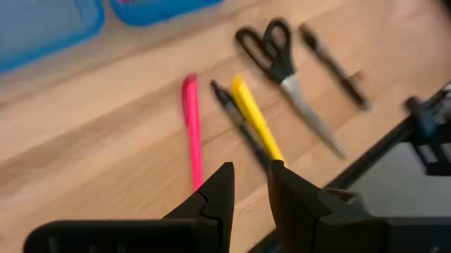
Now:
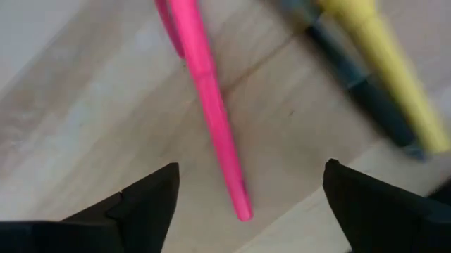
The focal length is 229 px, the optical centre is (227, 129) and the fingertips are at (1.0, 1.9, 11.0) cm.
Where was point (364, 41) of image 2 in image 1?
[261, 135]
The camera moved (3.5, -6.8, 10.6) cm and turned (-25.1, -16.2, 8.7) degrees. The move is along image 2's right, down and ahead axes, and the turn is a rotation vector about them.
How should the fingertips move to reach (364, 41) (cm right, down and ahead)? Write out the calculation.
Match in image 1: (261, 135)
Lens distortion: small
Without the rotation = (261, 135) rotated by (25.1, 16.2, -8.7) degrees = (332, 12)
Disparity in x = 332 - 364 = -32 px
Pixels from centre = 332 - 227 = 105 px
Depth = (focal length × move right - pixels from centre × move ahead) / disparity = (229 × 3.5 - 105 × 10.6) / (-32) = (801.5 - 1113) / (-32) = -311.5 / (-32) = 9.7 cm
Right of the camera = (x - centre x) × depth / focal length = (364 - 227) × 9.7 / 229 = 5.8 cm
Down from the camera = (y - centre y) × depth / focal length = (41 - 129) × 9.7 / 229 = -3.7 cm
Offset = (right, down, depth) - fingertips = (5.8, -3.7, 9.7) - (1.0, 1.9, 11.0) = (4.8, -5.6, -1.3) cm
Is that point where the fingertips would close? no
